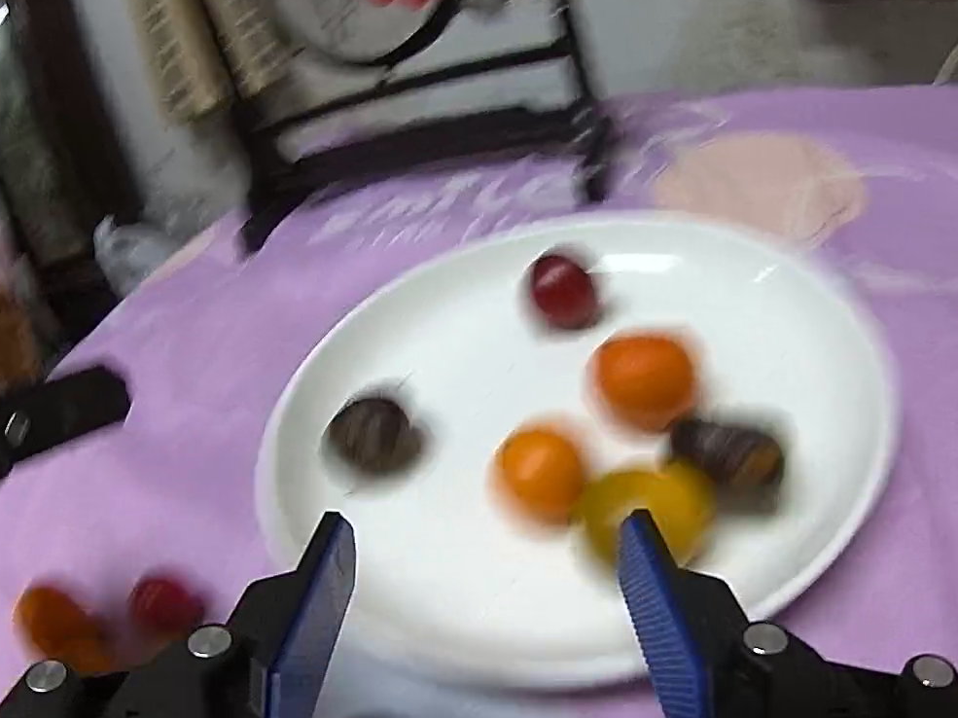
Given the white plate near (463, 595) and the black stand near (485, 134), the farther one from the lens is the black stand.
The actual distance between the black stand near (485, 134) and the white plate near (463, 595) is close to 16 inches.
